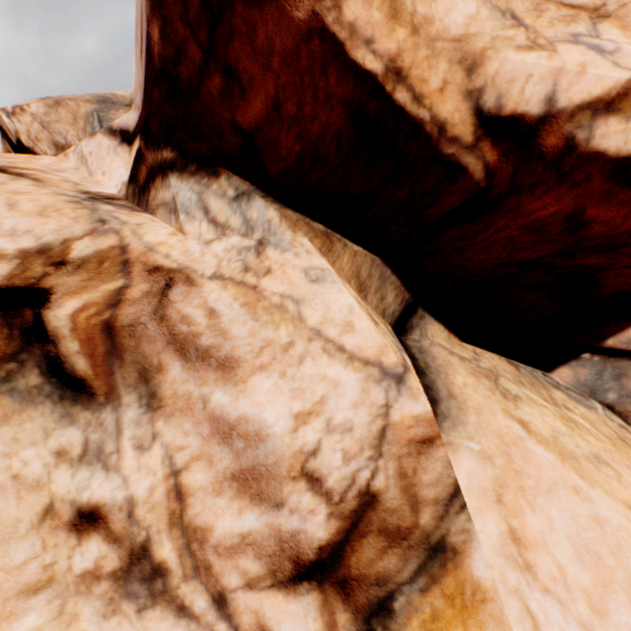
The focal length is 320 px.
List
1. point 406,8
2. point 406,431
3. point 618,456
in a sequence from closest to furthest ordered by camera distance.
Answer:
point 406,431, point 406,8, point 618,456

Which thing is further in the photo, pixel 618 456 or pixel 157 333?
pixel 618 456

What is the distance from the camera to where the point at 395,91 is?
11.8ft

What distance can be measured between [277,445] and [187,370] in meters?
1.21

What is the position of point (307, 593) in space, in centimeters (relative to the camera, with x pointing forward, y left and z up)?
(313, 8, -275)

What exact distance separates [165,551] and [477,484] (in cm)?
347

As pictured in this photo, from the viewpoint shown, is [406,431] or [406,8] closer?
[406,431]

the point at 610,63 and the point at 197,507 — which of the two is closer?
the point at 197,507

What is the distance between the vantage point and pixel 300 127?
3.97 m

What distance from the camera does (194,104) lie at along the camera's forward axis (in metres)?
4.10

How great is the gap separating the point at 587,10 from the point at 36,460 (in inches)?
342

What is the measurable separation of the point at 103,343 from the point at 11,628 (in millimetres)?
2937

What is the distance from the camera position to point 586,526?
3338mm

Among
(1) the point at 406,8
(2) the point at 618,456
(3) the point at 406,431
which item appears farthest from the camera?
(2) the point at 618,456

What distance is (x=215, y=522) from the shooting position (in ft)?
10.6

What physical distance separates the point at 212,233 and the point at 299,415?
8.88 feet

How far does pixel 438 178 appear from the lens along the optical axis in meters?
4.01

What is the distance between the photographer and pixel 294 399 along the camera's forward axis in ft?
10.6

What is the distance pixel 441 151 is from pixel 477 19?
5.45 ft

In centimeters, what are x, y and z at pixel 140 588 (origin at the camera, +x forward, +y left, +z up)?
(328, 182, -283)

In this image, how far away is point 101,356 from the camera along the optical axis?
3186 millimetres

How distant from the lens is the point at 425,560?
9.66 ft

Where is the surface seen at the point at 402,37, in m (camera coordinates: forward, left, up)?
(3.51, -0.97, 3.09)
